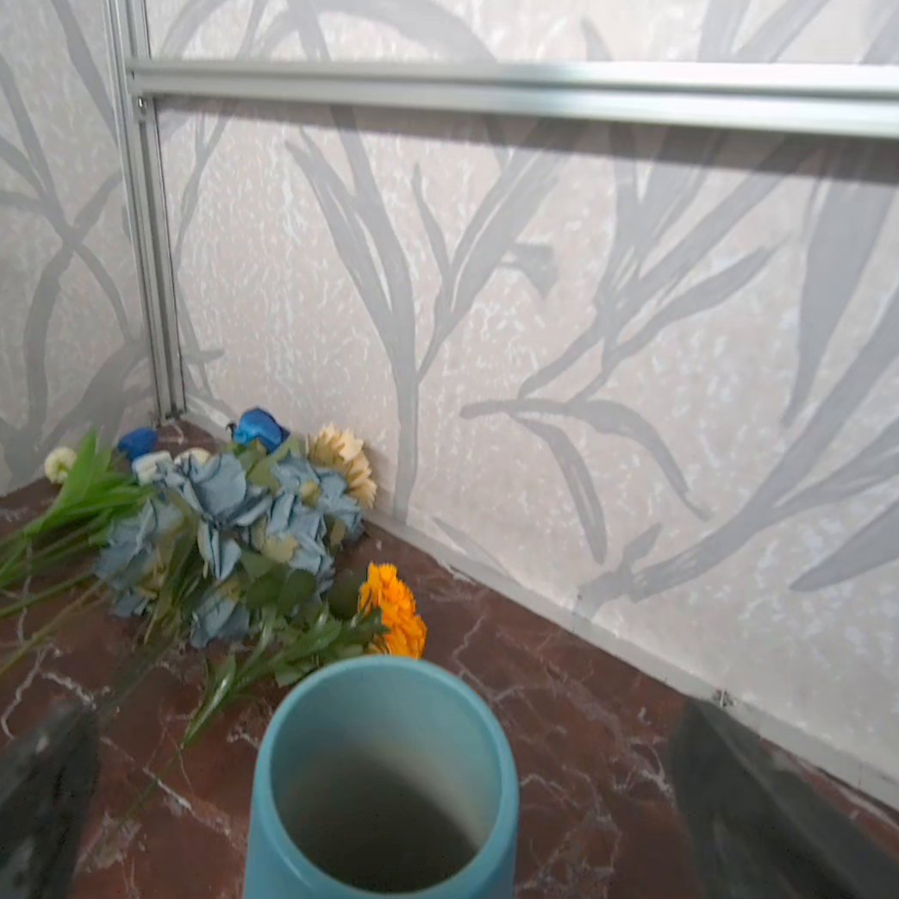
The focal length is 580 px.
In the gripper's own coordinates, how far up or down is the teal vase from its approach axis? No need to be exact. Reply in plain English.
Shift 126 mm down to line up.
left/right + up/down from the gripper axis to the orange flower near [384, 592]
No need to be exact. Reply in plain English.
It's 9 mm to the right and 231 mm down.
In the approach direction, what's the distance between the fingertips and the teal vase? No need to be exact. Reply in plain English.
Estimated 62 mm.
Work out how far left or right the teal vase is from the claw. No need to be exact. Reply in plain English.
About 4 mm to the right.
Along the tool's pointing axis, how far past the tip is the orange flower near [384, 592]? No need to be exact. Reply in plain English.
Around 264 mm to go.
